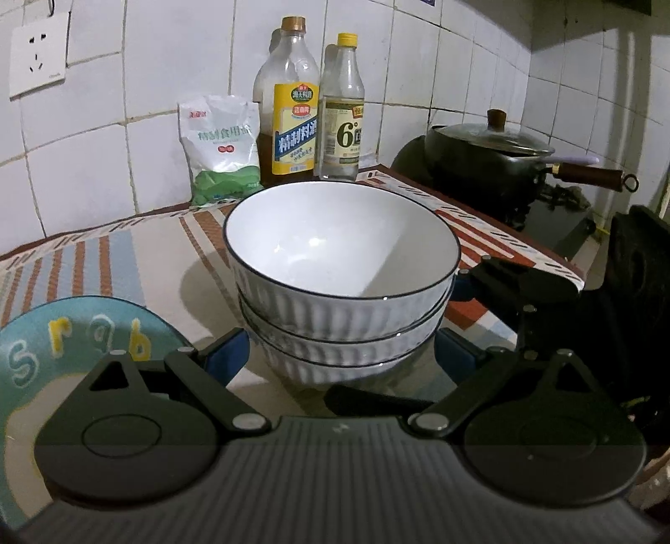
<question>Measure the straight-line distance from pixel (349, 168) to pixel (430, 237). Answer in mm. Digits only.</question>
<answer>337</answer>
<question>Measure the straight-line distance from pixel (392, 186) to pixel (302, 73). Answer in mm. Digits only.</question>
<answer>244</answer>
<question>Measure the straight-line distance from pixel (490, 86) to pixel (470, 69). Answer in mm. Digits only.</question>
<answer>140</answer>
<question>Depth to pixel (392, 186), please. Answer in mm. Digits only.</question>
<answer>524</answer>
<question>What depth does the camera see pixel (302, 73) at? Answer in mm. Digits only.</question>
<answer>373</answer>
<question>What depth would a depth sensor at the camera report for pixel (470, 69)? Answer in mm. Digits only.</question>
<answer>654</answer>
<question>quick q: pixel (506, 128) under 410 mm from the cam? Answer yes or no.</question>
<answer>No.</answer>
